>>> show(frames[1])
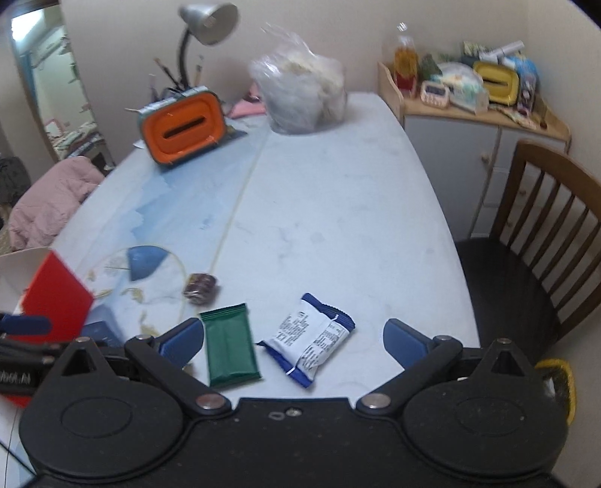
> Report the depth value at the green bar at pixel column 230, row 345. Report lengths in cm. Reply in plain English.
25.8 centimetres from the camera.
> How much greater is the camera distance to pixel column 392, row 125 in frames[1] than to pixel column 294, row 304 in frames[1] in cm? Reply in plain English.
Around 28.4 centimetres deeper.
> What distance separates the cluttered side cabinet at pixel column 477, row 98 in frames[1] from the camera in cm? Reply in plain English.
Around 52.9 centimetres.
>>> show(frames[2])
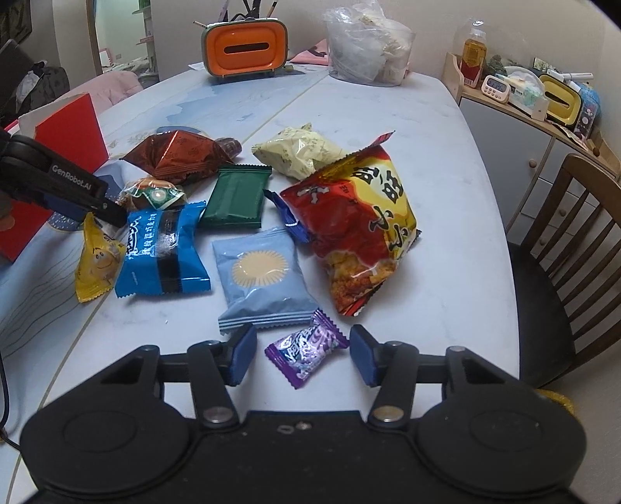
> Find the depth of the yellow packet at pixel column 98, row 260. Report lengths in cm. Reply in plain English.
Approximately 16.6 centimetres.
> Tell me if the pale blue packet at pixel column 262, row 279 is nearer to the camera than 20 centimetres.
Yes
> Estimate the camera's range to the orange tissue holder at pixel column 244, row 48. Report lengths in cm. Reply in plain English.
It's about 49.3 centimetres away.
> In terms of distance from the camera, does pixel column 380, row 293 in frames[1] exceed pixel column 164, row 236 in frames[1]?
No
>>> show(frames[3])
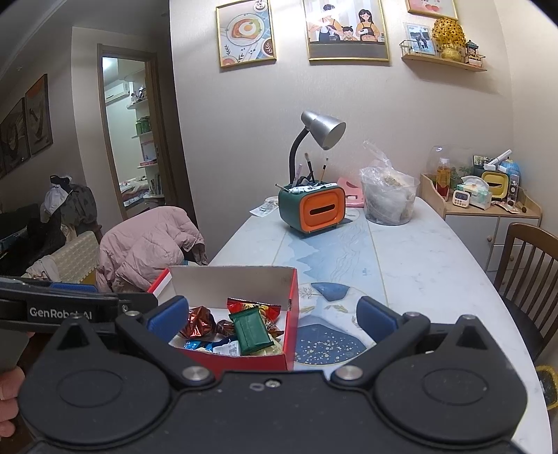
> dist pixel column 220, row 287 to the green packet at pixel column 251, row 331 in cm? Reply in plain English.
I get 16.3 centimetres.
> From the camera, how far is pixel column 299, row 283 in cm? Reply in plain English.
Roughly 61.3 centimetres.
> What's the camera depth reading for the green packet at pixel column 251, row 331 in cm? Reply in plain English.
Depth: 38.9 centimetres.
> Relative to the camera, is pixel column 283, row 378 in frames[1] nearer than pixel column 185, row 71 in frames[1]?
Yes
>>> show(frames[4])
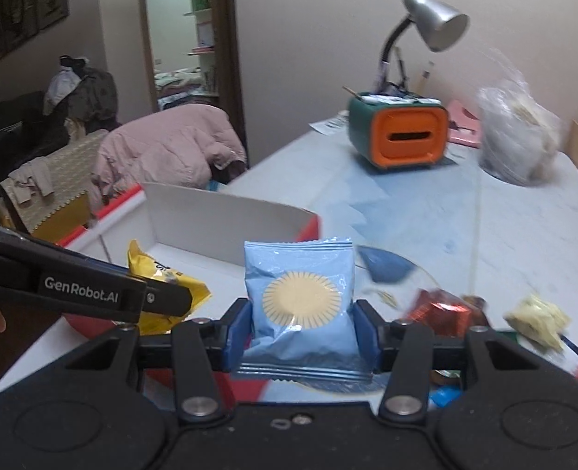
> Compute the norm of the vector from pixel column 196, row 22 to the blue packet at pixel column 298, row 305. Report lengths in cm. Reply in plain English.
roughly 352.2 centimetres
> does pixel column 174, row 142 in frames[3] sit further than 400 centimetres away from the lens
No
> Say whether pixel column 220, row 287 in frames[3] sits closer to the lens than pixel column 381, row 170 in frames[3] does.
Yes
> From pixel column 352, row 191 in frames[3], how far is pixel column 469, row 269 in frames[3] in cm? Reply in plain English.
About 71.4 centimetres.
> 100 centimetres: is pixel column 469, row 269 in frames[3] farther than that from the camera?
No
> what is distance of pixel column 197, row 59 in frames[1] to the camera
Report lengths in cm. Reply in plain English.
It's about 78.7 centimetres away.
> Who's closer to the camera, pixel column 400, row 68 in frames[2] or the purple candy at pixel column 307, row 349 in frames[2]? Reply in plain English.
The purple candy at pixel column 307, row 349 in frames[2] is the nearer one.
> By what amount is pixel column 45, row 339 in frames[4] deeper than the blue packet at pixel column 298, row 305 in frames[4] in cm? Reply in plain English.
22.6 centimetres more distance.
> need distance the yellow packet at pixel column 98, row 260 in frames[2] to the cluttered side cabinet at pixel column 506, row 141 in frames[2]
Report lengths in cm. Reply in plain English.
~83.5 centimetres
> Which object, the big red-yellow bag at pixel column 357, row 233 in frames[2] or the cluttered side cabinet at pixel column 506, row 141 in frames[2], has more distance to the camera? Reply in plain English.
The cluttered side cabinet is deeper.
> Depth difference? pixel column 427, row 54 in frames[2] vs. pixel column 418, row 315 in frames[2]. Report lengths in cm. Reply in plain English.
Just about 53.1 centimetres.
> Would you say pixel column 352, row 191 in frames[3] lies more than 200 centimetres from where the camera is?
No
